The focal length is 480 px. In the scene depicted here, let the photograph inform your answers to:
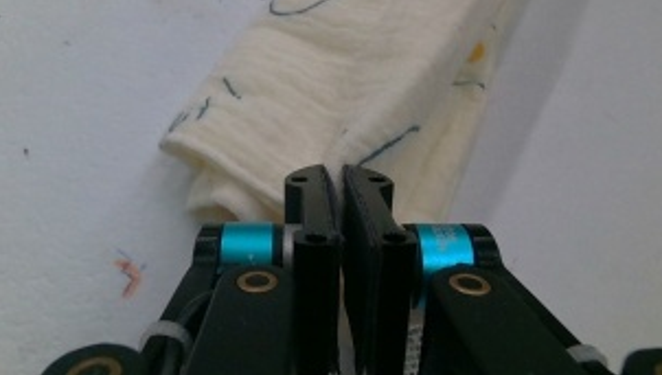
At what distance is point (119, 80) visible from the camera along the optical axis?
0.157 meters

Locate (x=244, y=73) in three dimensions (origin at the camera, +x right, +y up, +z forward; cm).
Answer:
(-2.5, 3.2, 13.4)

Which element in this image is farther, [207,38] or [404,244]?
[207,38]

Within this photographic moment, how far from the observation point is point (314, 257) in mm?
78

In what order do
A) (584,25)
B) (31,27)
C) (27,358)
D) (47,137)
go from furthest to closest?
(584,25) > (31,27) > (47,137) > (27,358)

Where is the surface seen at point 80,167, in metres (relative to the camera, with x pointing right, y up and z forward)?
(-0.076, 0.006, 0.137)

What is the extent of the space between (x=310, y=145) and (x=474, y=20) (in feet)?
0.266

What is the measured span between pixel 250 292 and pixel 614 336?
11.2cm

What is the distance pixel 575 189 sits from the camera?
15.8 centimetres

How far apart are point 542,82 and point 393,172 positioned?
8.3 centimetres

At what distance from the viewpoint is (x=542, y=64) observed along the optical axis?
0.612ft

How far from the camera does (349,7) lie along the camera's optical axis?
0.497 ft

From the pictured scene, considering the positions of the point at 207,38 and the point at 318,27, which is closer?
the point at 318,27

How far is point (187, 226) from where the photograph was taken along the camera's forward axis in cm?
13.0

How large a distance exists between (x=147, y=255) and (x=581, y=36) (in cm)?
18.4

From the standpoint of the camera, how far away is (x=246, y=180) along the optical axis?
0.367 ft

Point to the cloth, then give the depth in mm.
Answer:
(349, 64), 140 mm

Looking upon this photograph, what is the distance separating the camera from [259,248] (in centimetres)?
8.2
